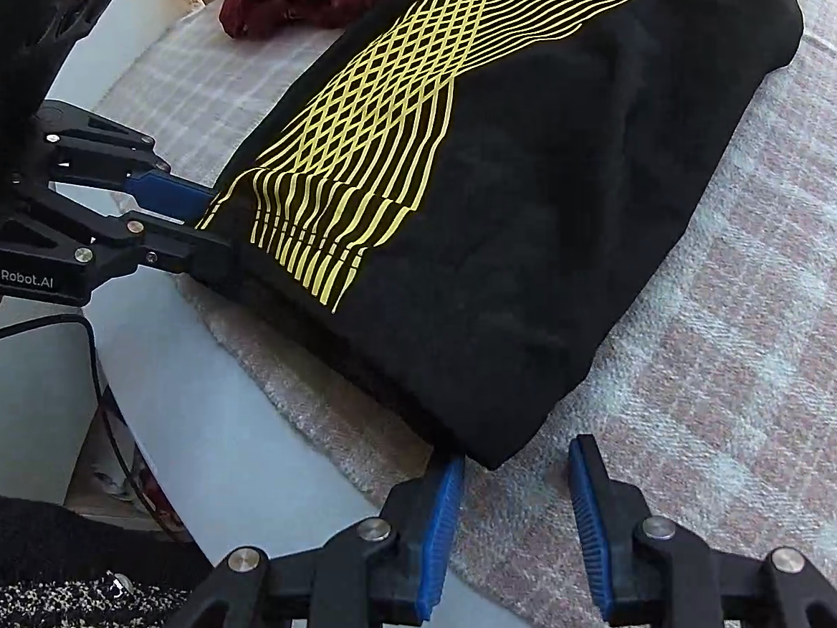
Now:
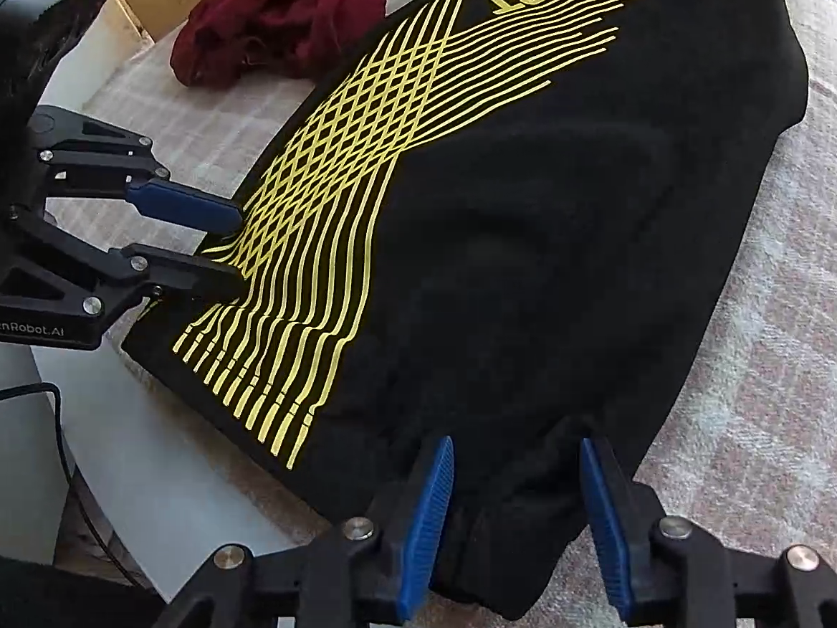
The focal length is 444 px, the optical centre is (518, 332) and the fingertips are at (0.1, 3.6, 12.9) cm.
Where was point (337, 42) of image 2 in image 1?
out of view
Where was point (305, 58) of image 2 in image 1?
[338, 10]
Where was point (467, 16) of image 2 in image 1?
out of view
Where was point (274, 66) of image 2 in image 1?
[311, 18]
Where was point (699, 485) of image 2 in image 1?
[646, 361]
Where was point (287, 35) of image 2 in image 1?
out of view
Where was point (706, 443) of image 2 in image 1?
[656, 321]
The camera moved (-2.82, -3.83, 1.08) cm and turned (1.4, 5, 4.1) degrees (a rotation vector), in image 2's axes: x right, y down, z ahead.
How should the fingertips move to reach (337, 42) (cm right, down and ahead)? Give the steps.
Same point in image 1: out of view, so can't triangulate
Depth by eye ≈ 19.7 cm
Right of the camera ≈ -10.3 cm
Down from the camera ≈ -16.5 cm
Offset = (right, down, depth) - fingertips = (-10.3, -16.5, 19.7) - (0.1, 3.6, 12.9) = (-10.4, -20.1, 6.8) cm
Between the fingers? no
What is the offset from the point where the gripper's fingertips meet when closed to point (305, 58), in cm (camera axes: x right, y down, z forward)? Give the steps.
Same point in image 1: (338, 10)
Lens distortion: too large to triangulate
Depth by eye ≈ 19.6 cm
Right of the camera ≈ -12.2 cm
Down from the camera ≈ -15.7 cm
Offset = (right, down, depth) - fingertips = (-12.2, -15.7, 19.6) - (0.1, 3.6, 12.9) = (-12.3, -19.3, 6.7) cm
Between the fingers? no
